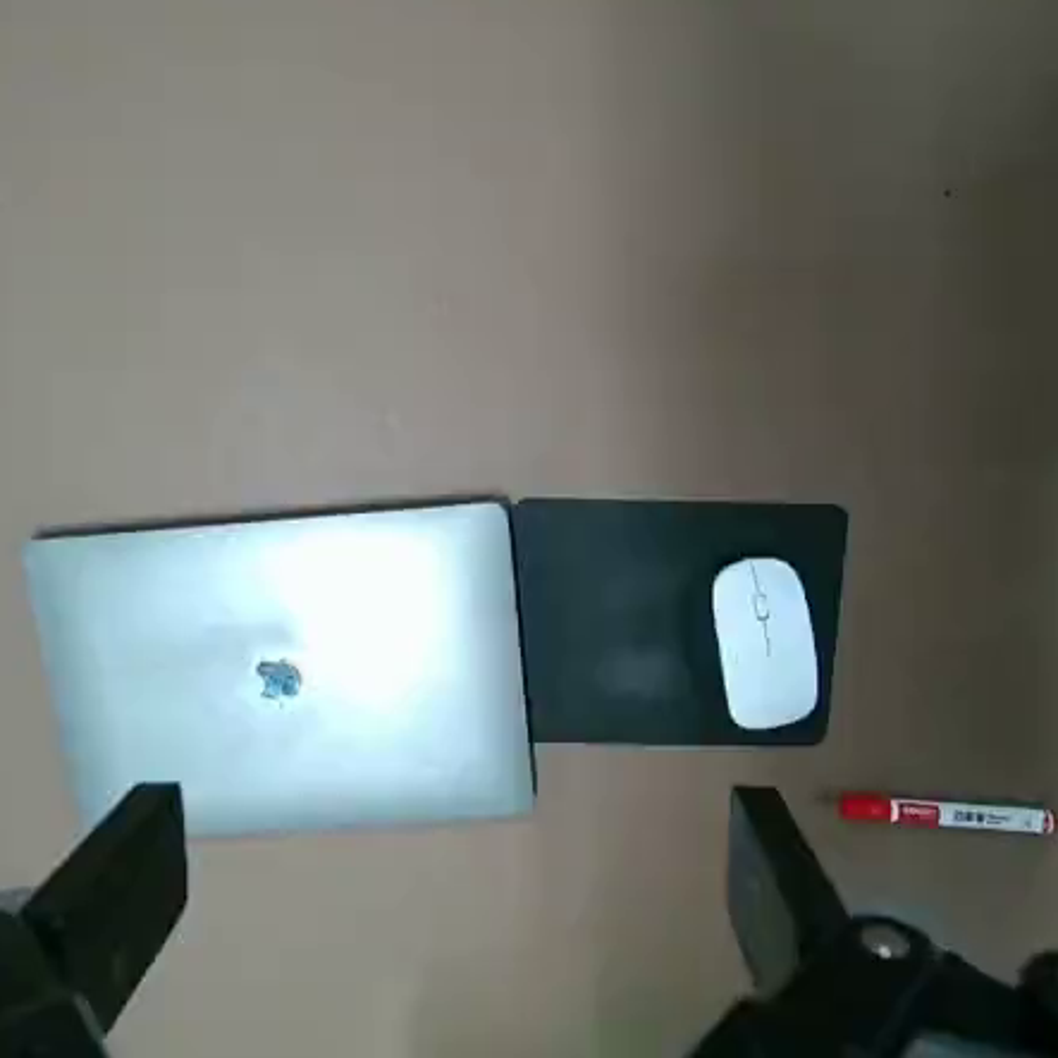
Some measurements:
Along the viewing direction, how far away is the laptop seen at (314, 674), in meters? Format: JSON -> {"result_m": 0.593}
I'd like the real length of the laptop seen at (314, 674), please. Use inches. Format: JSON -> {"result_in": 12.0}
